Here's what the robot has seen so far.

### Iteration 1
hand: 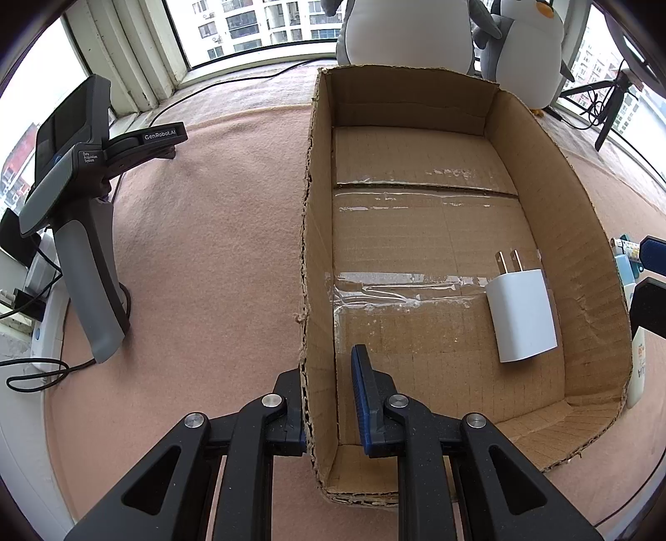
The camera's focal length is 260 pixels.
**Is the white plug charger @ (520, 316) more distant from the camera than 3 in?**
Yes


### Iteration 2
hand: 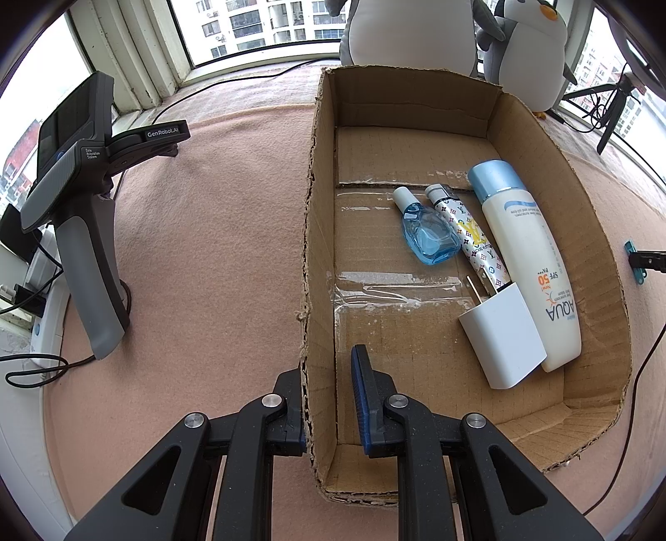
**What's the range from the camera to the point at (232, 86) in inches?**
11.0 in

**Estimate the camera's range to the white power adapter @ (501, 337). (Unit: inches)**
4.2 in

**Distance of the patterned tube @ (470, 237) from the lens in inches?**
5.6 in

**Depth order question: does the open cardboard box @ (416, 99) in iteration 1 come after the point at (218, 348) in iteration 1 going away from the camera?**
Yes

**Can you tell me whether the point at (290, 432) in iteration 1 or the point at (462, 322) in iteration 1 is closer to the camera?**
The point at (290, 432) in iteration 1

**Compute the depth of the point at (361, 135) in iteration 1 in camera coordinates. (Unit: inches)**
7.6 in

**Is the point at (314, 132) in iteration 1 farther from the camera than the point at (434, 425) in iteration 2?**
Yes

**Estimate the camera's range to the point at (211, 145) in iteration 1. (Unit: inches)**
8.5 in

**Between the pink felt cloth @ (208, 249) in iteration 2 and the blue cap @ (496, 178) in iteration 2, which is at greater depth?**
The pink felt cloth

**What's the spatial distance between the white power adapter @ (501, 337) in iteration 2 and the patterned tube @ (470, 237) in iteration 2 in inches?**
2.6 in

